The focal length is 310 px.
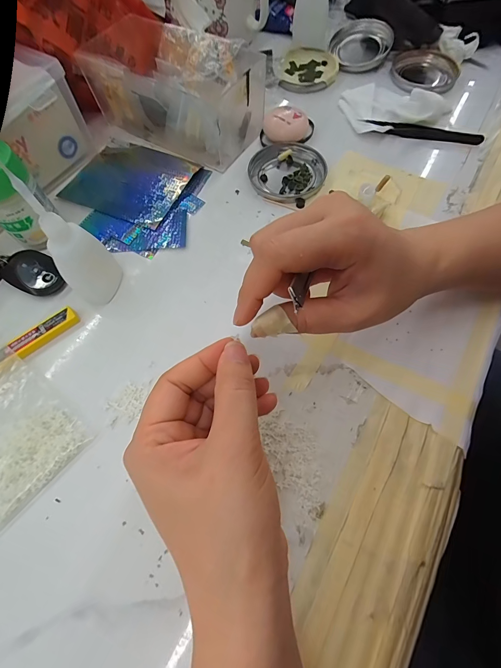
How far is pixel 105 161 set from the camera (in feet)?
1.181

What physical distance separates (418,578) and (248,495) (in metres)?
0.142

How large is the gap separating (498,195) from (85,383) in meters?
0.418

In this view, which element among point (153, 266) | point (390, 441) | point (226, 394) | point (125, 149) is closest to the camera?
point (226, 394)

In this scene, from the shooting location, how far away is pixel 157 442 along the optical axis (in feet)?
0.489

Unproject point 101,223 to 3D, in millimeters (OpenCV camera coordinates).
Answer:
(-147, -109, 310)

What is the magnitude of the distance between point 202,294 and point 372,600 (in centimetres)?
24.0

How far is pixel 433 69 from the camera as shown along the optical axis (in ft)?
1.319

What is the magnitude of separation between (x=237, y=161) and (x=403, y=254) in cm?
24.5

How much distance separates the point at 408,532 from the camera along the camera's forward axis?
0.195 meters

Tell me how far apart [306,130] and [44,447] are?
0.387 m

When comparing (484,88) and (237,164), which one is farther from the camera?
(484,88)

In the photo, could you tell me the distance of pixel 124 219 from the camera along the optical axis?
0.310 m

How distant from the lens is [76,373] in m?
0.248

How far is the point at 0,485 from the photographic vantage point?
21.5cm

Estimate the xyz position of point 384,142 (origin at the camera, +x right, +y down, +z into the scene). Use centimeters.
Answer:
(15.0, -21.5, 35.4)

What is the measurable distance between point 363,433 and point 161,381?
0.485 feet

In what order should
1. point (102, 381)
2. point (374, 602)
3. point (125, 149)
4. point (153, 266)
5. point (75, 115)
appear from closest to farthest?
point (374, 602)
point (102, 381)
point (153, 266)
point (75, 115)
point (125, 149)

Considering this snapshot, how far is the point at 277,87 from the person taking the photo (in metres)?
0.390

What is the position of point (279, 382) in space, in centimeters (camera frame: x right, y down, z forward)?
(2.3, 3.8, 24.3)

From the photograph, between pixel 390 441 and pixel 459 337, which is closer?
pixel 390 441

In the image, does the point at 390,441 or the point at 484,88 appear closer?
the point at 390,441

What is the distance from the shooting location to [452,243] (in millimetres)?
188
